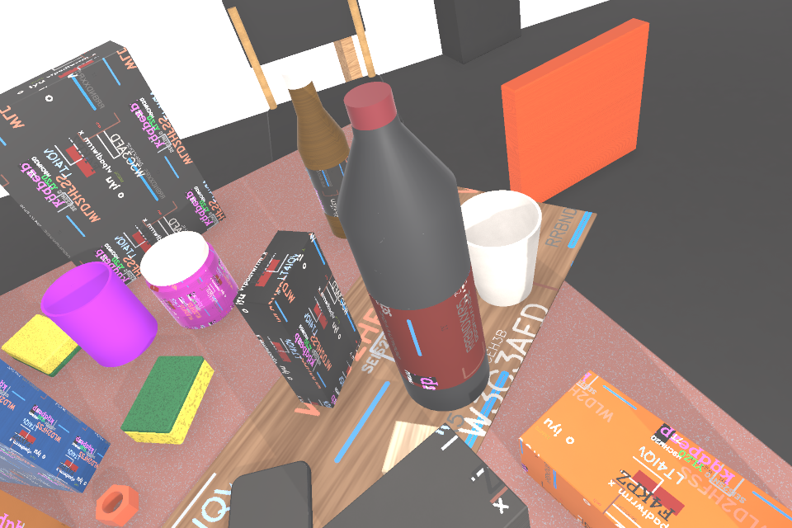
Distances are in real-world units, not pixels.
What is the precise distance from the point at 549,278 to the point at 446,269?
0.250 meters

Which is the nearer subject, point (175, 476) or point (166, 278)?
point (175, 476)

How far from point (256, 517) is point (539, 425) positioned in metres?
0.261

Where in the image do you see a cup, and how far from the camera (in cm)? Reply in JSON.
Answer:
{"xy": [500, 228], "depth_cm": 58.9}

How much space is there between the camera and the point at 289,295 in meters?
0.451

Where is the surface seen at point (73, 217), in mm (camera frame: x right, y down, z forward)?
(-408, -59, 676)

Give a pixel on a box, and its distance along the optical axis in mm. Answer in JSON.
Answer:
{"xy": [100, 162], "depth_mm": 670}

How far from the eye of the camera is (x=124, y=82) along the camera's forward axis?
652 mm

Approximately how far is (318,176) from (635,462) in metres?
0.454

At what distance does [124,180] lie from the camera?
699mm

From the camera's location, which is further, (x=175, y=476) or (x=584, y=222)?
(x=584, y=222)

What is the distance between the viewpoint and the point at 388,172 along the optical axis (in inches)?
13.33

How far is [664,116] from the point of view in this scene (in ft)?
7.089

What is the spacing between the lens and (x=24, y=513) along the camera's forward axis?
0.458 metres

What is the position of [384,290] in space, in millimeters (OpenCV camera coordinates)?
(-8, 20, 397)

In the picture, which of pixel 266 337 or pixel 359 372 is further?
pixel 359 372

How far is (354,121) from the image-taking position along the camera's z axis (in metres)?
0.329

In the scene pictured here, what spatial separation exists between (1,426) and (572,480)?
477mm

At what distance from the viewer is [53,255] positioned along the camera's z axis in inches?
96.61
